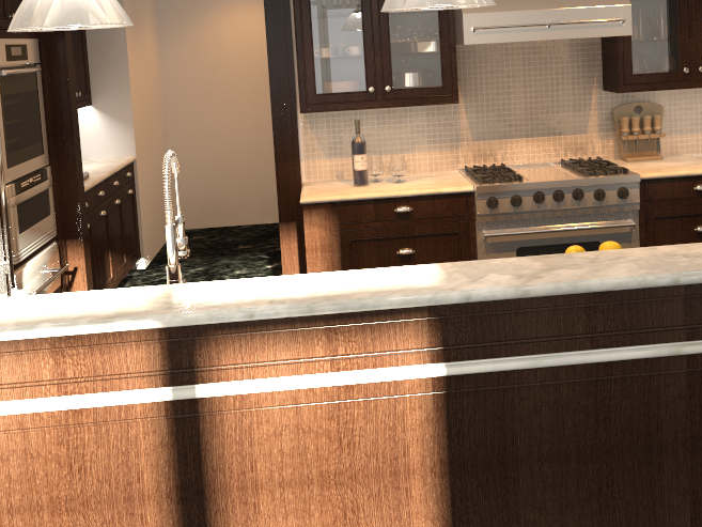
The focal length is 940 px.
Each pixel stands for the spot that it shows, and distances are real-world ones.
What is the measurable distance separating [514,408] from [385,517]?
0.43 metres

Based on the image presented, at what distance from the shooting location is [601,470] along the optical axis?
8.34 ft

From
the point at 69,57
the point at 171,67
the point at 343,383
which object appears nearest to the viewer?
the point at 343,383

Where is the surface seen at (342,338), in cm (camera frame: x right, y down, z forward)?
(-2, 18, 243)

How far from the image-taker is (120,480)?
8.20 ft

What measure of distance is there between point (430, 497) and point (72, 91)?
3865 millimetres

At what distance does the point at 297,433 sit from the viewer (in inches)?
98.0

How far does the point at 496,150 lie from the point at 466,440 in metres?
3.39

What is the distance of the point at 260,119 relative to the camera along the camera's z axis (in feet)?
29.7

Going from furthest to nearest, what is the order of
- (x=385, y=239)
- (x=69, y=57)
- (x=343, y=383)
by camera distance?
(x=69, y=57) → (x=385, y=239) → (x=343, y=383)

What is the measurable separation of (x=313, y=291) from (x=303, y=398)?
27cm

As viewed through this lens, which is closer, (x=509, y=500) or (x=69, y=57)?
(x=509, y=500)

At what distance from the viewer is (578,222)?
5135 mm

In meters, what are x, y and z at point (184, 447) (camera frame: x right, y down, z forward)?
(-0.41, 0.45, 2.49)

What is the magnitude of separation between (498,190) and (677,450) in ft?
8.64

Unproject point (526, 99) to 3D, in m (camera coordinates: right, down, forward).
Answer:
(1.06, -0.98, 5.59)

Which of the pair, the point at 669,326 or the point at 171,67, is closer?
the point at 669,326

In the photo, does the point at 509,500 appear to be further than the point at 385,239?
No

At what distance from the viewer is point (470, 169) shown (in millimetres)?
5650

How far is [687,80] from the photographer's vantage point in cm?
529

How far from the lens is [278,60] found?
18.0 ft

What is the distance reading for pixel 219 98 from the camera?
900 cm

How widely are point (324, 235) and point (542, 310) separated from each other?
9.10 ft
